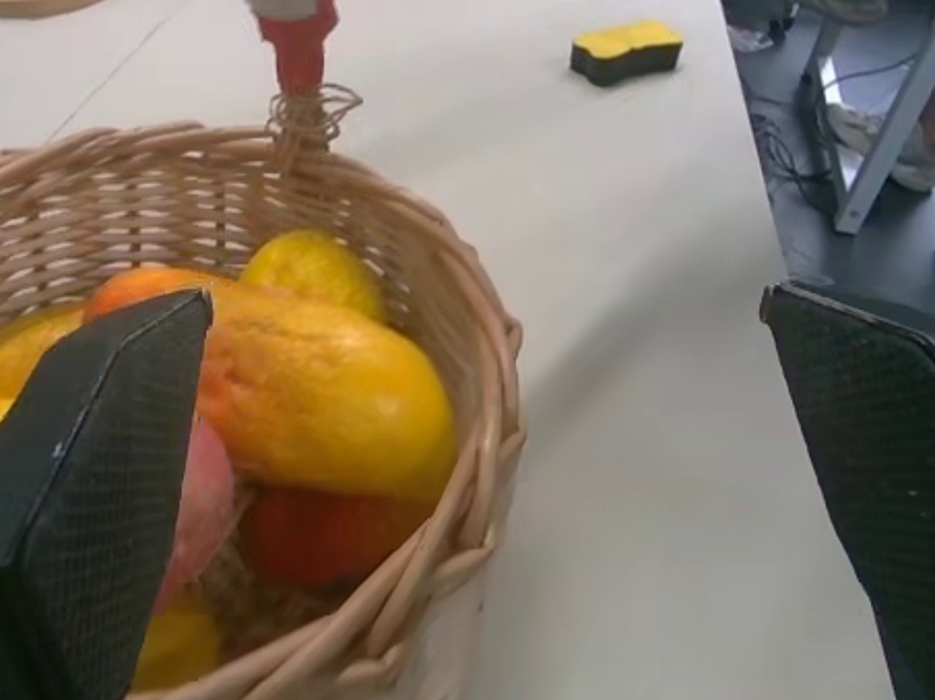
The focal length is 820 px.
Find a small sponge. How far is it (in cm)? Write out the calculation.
Pixel: (624, 52)
Opposite edges: (570, 66), (680, 38)
Apparent size = sqrt((680 - 570)^2 + (66 - 38)^2) = 114 px
True size: about 7.6 cm
Distance from the camera = focal length * true size / apparent size = 820 * 7.6 / 114 = 54.7 cm
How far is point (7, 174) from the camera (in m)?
0.278
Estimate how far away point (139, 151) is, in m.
0.286
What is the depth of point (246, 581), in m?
0.238
